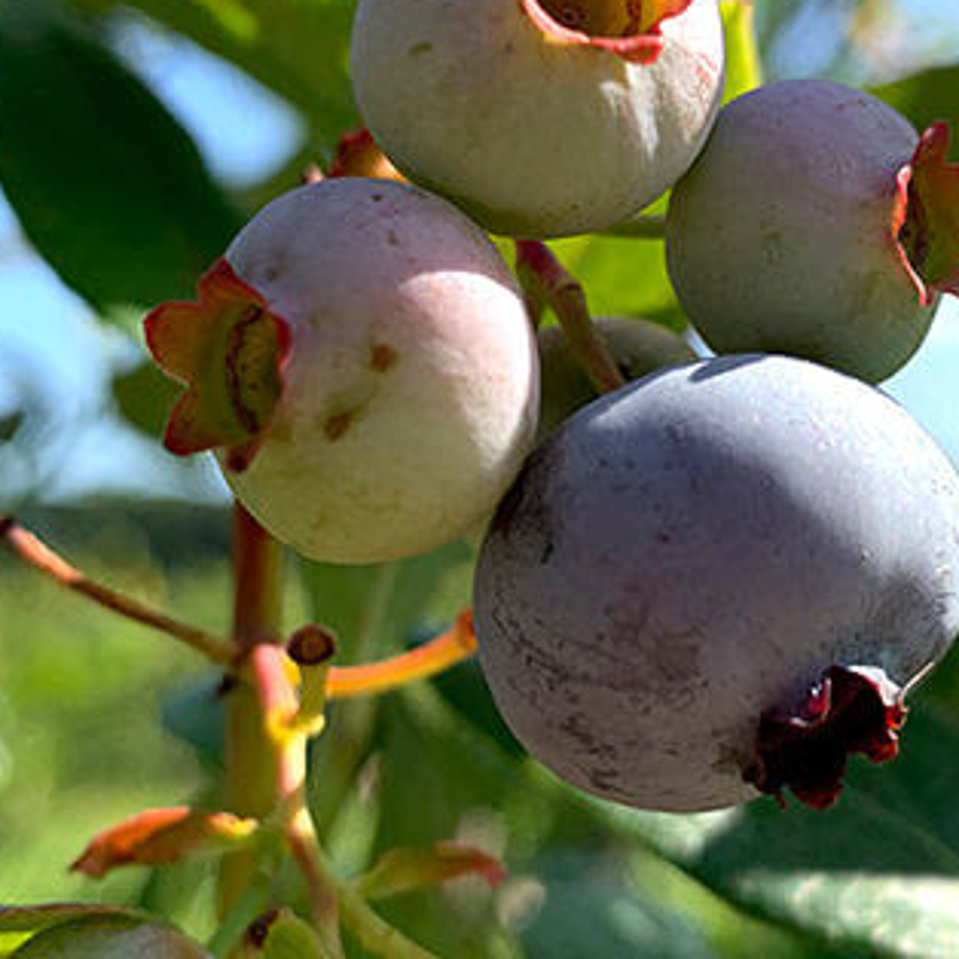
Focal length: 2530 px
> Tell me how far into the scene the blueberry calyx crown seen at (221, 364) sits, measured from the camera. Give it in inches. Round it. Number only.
3
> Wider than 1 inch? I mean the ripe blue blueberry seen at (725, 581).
no
